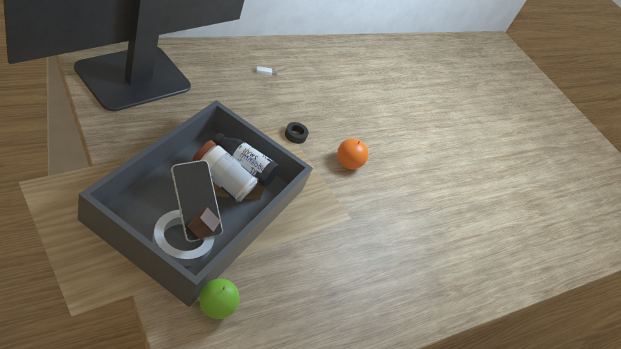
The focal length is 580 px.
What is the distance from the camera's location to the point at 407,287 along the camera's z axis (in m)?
1.175

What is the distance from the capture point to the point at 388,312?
1119 mm

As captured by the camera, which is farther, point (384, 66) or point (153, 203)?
point (384, 66)

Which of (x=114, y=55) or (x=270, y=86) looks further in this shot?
(x=270, y=86)

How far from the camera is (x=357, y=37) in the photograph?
5.736ft

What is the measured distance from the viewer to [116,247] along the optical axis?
101.6 centimetres

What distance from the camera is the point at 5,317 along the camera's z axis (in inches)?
64.80

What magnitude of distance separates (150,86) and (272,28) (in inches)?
17.15

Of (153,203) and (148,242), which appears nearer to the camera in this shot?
(148,242)

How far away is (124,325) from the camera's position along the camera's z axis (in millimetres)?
1738

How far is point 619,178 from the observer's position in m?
1.690

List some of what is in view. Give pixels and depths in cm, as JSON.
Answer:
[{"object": "plug", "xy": [265, 70], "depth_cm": 147.7}, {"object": "jar", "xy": [226, 171], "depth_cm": 109.9}, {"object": "monitor", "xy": [109, 26], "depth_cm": 116.5}]

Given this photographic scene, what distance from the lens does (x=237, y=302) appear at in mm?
978

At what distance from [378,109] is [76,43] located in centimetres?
76.0

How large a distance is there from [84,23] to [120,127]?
22.0 centimetres

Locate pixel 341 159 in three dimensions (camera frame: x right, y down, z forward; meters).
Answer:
(0.071, -0.034, 1.320)

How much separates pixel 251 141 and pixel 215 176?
0.549 ft

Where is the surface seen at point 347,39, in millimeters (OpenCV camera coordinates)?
(111, -404, 1722)
